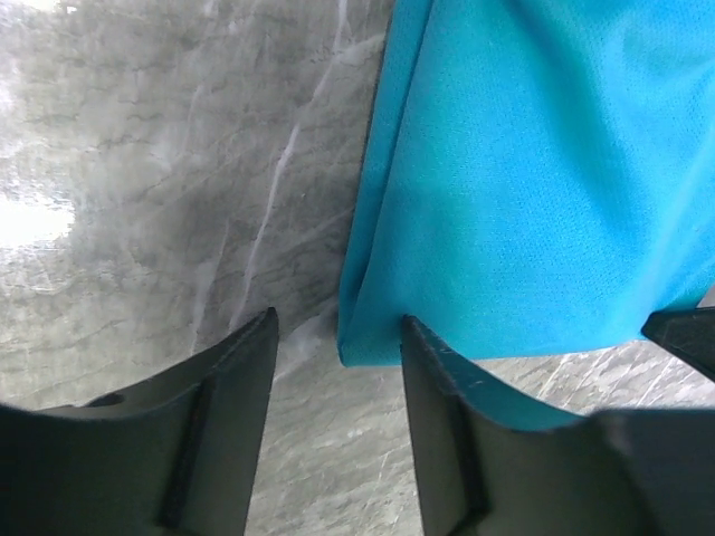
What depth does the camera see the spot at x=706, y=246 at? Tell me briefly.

The camera sees the spot at x=706, y=246 at a depth of 19.6cm.

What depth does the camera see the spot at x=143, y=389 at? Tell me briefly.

The camera sees the spot at x=143, y=389 at a depth of 8.2cm.

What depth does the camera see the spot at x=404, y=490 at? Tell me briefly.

The camera sees the spot at x=404, y=490 at a depth of 23.0cm.

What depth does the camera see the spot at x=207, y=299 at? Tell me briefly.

The camera sees the spot at x=207, y=299 at a depth of 14.0cm.

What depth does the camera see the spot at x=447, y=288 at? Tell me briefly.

The camera sees the spot at x=447, y=288 at a depth of 15.3cm.

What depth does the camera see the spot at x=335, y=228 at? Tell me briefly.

The camera sees the spot at x=335, y=228 at a depth of 14.7cm.

